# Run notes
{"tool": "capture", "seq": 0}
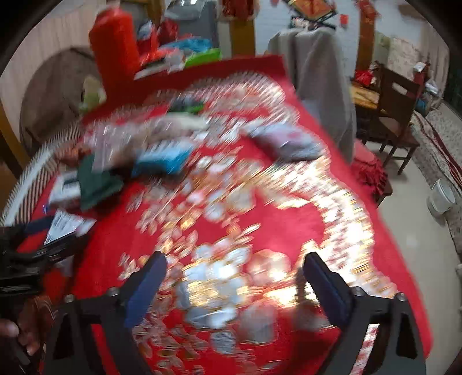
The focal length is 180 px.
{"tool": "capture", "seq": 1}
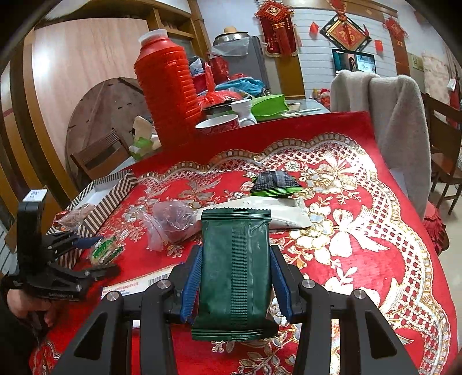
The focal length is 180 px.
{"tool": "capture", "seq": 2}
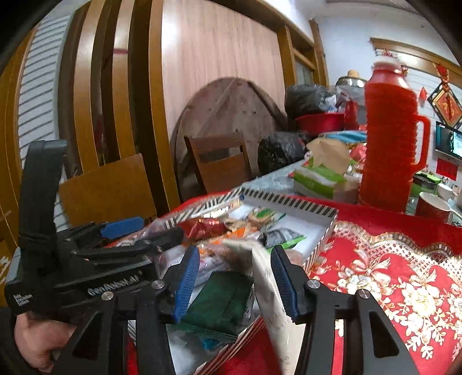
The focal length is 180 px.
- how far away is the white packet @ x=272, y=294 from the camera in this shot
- around 11.7 cm
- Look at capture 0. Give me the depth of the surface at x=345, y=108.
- around 28.4 cm
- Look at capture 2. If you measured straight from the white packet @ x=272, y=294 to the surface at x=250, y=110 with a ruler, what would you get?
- around 134.8 cm
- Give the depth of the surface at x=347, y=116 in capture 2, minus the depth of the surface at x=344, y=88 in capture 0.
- 73.6 cm
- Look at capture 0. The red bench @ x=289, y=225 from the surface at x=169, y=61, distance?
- around 45.8 cm
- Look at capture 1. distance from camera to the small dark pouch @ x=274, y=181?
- around 21.4 cm
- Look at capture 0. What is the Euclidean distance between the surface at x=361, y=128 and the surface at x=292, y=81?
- around 156.7 cm
